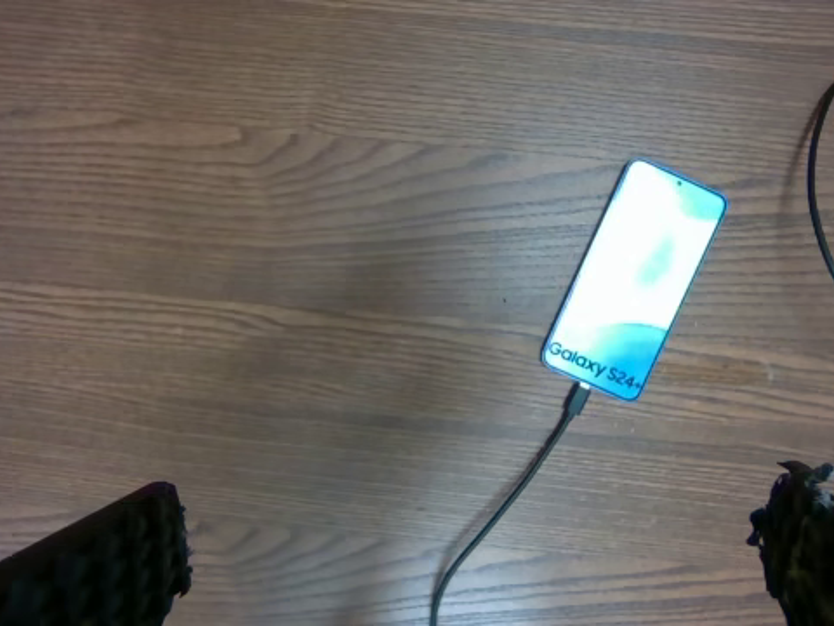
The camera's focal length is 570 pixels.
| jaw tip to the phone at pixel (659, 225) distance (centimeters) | 34 |
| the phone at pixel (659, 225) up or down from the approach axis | down |
